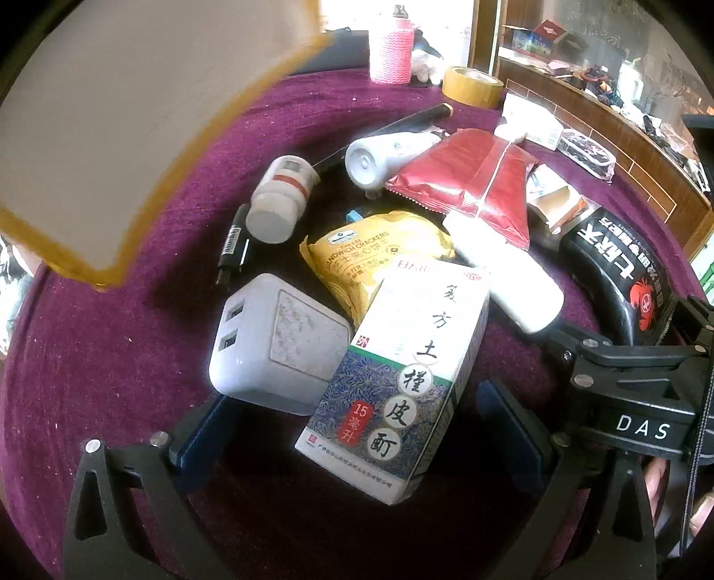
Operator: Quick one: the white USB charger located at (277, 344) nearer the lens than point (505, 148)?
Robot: Yes
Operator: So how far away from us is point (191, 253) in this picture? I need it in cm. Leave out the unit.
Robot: 17.5
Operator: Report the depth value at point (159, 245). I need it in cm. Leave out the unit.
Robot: 18.4
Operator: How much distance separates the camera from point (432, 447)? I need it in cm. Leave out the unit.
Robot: 7.6
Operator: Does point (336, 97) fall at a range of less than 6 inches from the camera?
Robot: No
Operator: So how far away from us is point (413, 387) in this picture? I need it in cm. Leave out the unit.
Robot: 8.1
